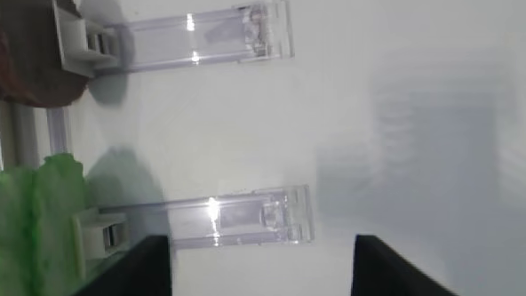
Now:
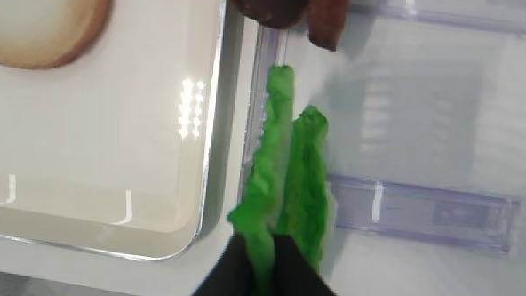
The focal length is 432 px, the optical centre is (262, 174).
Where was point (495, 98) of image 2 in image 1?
[237, 113]
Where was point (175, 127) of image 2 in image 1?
out of view
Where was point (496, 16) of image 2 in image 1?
[217, 51]
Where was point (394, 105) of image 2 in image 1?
[163, 136]
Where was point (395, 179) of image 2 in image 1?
[182, 196]
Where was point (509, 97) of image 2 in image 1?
[248, 110]
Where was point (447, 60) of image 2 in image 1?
[192, 93]
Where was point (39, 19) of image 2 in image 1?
out of view
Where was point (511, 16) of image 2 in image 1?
[228, 48]
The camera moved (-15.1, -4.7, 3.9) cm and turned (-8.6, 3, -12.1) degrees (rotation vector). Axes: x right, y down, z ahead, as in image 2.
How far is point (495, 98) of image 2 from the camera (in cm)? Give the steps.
Same point in image 1: (237, 113)
Lens distortion: small
Without the rotation = (237, 113) rotated by (8.6, -3, 12.1) degrees = (234, 38)
Parallax in x = 234 - 495 = -261 px
Pixels from centre = 234 - 262 = -28 px
Depth = (focal length × move right - pixels from centre × move ahead) / parallax = (432 × (-15.1) - (-28) × 3.9) / (-261) = (-6523.2 - (-109.2)) / (-261) = -6414 / (-261) = 24.6 cm
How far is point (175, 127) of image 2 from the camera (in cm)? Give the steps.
Same point in image 1: out of view, so can't triangulate
Estimated depth ≈ 27.0 cm
